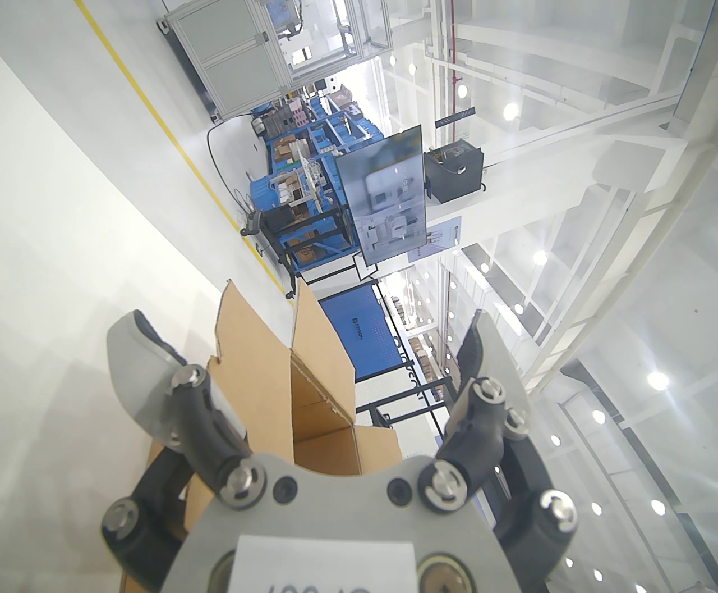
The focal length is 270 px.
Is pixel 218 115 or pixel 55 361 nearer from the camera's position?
pixel 55 361

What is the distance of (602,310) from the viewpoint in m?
4.302

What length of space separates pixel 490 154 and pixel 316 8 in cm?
286.8

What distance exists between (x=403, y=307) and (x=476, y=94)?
399.9 centimetres

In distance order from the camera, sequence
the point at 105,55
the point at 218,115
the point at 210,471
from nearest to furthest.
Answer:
the point at 210,471 < the point at 105,55 < the point at 218,115

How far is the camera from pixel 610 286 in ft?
13.423

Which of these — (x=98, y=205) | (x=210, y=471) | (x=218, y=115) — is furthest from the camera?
(x=218, y=115)

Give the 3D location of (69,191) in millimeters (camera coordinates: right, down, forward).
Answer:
(-287, -115, 260)

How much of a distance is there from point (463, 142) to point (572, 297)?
3.170 meters

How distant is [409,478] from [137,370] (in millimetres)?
86

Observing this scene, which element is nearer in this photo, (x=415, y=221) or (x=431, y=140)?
(x=415, y=221)

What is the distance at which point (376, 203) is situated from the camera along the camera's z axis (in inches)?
119.84

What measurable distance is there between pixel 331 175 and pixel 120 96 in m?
2.217

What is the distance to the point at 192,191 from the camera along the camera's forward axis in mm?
1865

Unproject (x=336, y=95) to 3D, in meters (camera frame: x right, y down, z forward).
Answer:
(-0.128, -4.217, 5.351)

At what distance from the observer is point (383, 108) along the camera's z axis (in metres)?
5.307

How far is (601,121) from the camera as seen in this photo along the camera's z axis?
3.212m

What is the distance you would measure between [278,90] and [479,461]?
140.78 inches

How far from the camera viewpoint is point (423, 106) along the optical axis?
4.971 meters

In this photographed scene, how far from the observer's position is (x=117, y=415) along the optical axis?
0.755ft

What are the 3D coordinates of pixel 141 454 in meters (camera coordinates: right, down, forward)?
(-0.187, 0.141, 0.236)

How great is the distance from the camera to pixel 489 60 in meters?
4.043

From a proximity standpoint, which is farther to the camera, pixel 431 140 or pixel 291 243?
pixel 431 140
